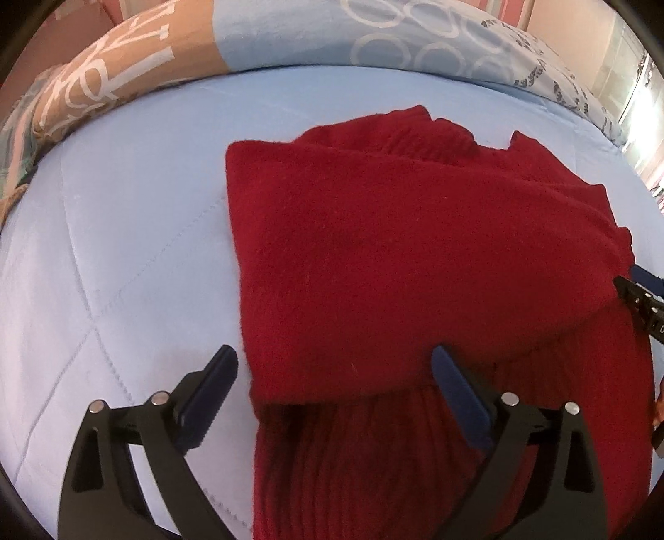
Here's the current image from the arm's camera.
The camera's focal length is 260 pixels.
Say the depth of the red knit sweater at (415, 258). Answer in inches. About 4.5 inches from the camera.
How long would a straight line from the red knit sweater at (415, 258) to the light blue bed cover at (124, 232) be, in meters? Roughly 0.203 meters in a straight line.
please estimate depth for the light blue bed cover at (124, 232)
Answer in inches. The depth is 5.8 inches.
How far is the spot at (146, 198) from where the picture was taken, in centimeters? 16.3 centimeters, roughly.
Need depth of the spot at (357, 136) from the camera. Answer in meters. The camera is 0.168 meters from the spot at (357, 136).
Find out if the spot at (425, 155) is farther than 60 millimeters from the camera yes
